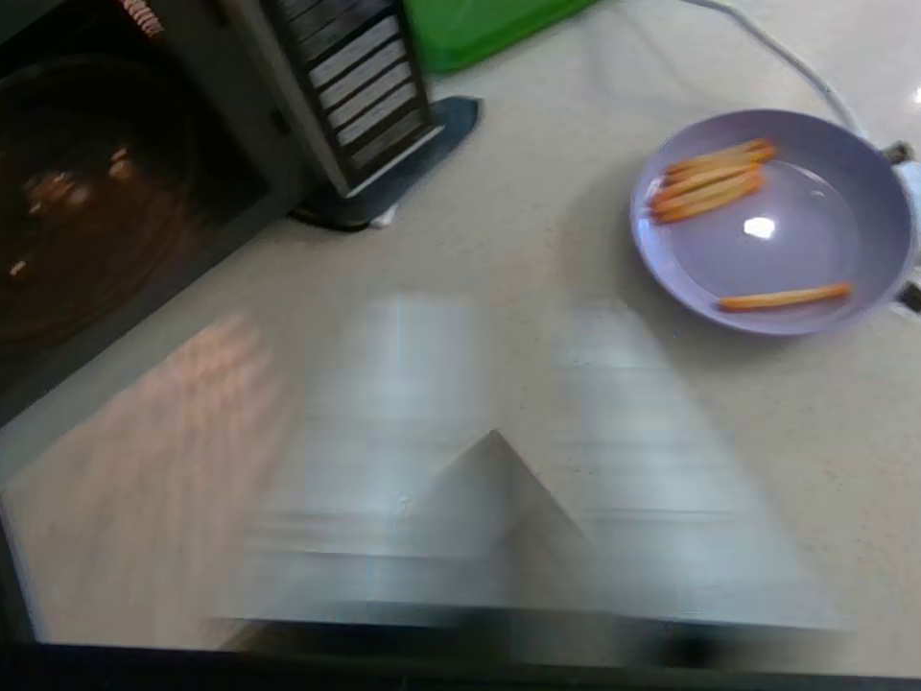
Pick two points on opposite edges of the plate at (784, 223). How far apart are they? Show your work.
Physical span ≈ 19.7 cm
Endpoints: (631, 223), (911, 223)
Apparent span = 911 - 631 = 280 px
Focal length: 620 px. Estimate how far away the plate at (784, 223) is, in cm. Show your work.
Distance = focal length × physical span / apparent span = 620 × 19.7 / 280 = 43.6 cm
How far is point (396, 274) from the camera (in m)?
0.525
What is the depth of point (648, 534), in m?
0.418
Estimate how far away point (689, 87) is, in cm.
54.3
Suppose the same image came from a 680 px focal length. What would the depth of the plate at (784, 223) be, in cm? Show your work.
Distance = focal length × physical span / apparent span = 680 × 19.7 / 280 = 47.8 cm
